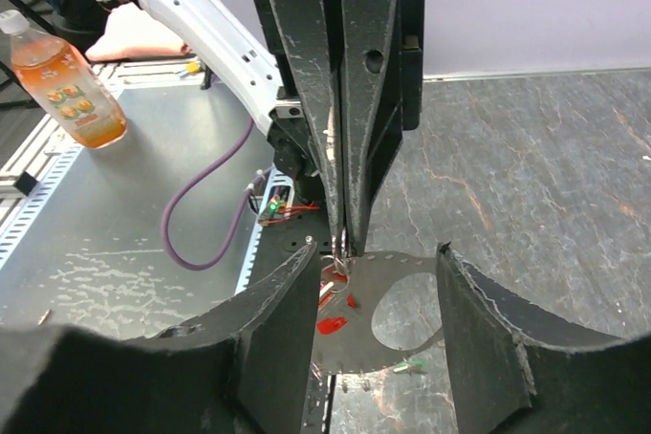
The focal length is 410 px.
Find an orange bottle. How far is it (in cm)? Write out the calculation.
Pixel: (58, 79)
Opposite edges: (33, 98), (82, 56)
Size in pixels = sqrt((82 - 33)^2 + (98 - 56)^2) = 65 px
Actual size: about 8.8 cm
Distance from the camera = focal length * actual size / size in pixels = 410 * 8.8 / 65 = 55.5 cm
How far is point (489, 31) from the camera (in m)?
0.69
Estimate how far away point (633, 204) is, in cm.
49.7
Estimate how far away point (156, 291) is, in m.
0.49
